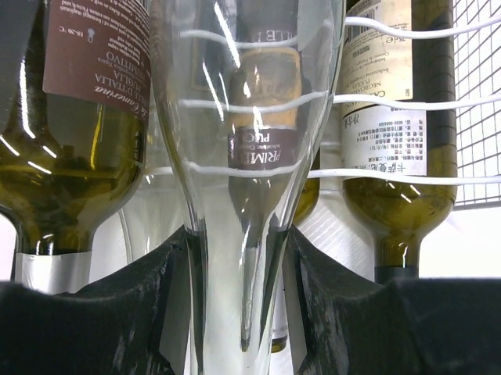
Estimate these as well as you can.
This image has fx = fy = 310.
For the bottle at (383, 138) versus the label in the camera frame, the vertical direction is down.
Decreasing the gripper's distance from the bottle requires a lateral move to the right.
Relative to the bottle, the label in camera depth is closer.
